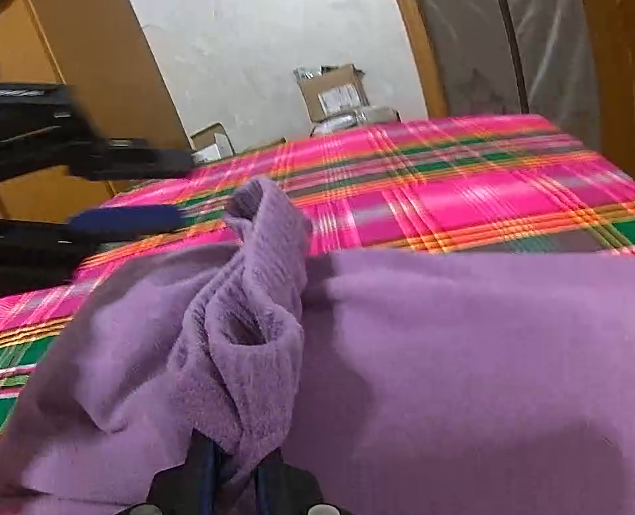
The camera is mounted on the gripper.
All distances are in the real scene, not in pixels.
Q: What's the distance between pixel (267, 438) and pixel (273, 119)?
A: About 1.56 m.
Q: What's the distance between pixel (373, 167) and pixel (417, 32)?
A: About 1.10 m.
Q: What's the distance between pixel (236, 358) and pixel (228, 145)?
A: About 1.57 m.
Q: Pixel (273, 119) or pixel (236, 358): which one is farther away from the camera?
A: Pixel (273, 119).
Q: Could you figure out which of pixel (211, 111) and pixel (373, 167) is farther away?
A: Pixel (211, 111).
